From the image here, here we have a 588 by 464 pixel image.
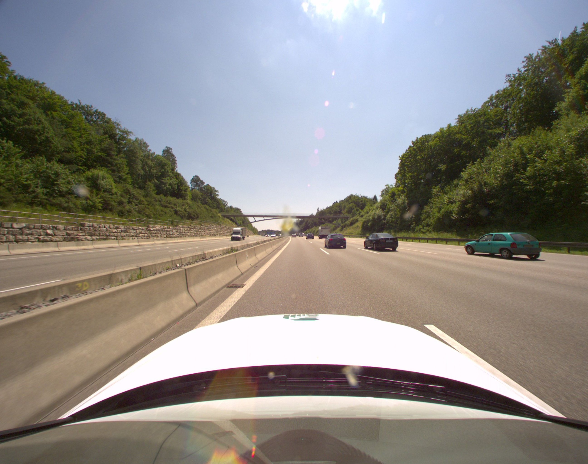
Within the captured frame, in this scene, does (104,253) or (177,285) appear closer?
(177,285)

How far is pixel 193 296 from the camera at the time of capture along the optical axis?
4.58 meters

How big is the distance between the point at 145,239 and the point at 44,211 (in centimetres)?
1266

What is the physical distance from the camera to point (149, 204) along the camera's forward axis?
49.6 meters

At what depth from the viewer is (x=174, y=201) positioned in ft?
209

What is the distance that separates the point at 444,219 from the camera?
1387 inches

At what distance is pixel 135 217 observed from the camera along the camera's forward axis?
40955mm

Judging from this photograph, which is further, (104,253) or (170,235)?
(170,235)

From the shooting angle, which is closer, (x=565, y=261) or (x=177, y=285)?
(x=177, y=285)

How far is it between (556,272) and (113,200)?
173 ft

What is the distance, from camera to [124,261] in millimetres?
13156

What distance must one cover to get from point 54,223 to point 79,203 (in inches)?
300

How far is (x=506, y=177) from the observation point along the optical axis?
23.6m

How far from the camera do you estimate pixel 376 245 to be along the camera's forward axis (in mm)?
17658

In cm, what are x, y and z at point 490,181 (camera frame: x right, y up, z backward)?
(2252, 573, -2574)

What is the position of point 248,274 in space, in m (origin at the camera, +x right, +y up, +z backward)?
(-1.85, -1.61, -8.16)

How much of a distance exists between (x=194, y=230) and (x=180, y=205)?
37.6ft

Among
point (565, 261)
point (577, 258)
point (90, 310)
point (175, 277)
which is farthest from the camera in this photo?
point (577, 258)

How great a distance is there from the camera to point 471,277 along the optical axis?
705 cm

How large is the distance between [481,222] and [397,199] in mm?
25751

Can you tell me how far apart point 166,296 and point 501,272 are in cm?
1035

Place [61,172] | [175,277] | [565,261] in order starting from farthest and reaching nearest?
[61,172] → [565,261] → [175,277]

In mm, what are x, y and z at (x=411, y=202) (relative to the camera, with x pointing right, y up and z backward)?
(25424, 6224, -49422)
